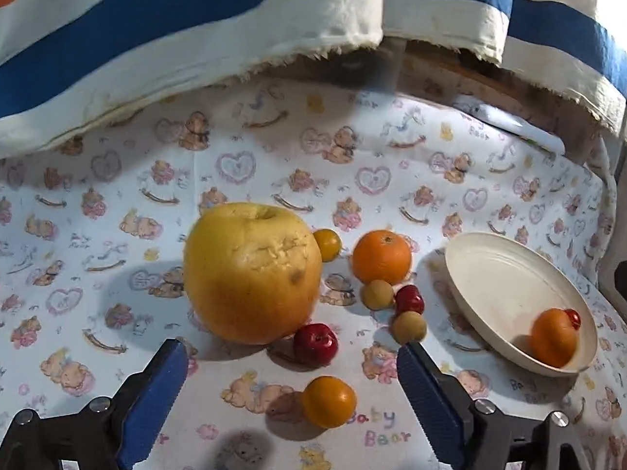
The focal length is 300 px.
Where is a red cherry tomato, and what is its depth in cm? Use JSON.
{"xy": [409, 300], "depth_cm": 20.1}
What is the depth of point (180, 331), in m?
0.187
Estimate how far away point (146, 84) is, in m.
0.162
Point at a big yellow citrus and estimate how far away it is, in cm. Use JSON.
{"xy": [253, 272], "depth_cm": 14.6}
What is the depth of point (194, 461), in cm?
12.0
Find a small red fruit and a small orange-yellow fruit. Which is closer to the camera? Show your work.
Small red fruit: pixel (315, 344), depth ≈ 16.9 cm
Small orange-yellow fruit: pixel (329, 401), depth ≈ 13.2 cm
Compare the depths: 13.2 < 16.9
Closer to the camera: small orange-yellow fruit
